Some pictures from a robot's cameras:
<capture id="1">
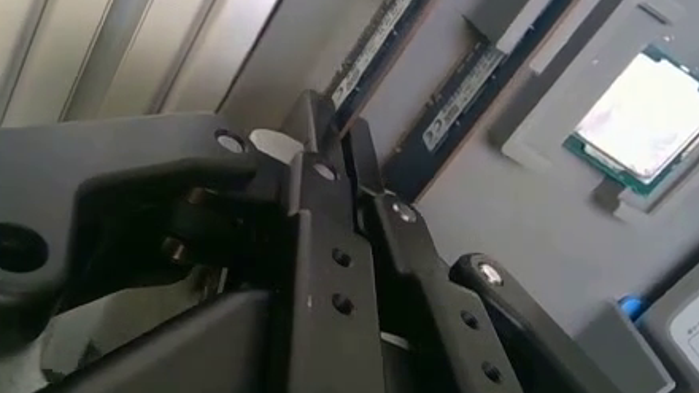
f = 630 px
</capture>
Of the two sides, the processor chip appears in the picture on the right.
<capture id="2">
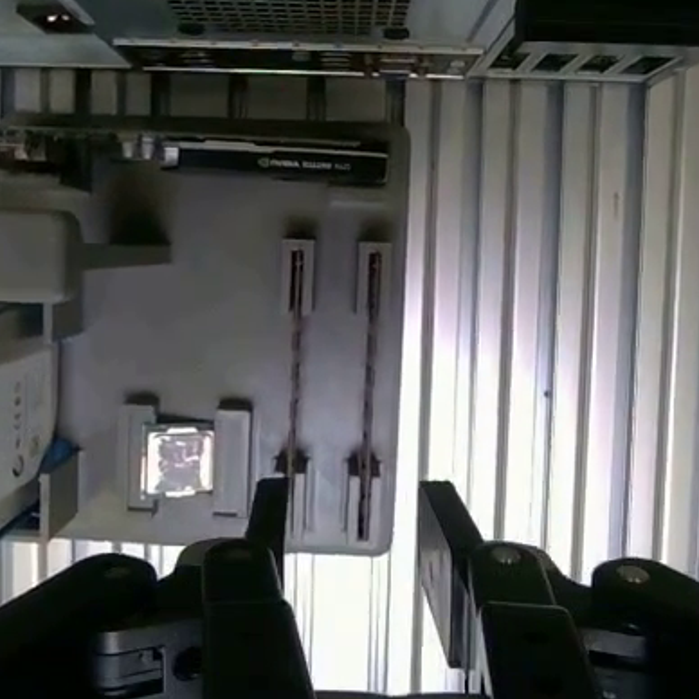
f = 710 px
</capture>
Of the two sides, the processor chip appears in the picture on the left.
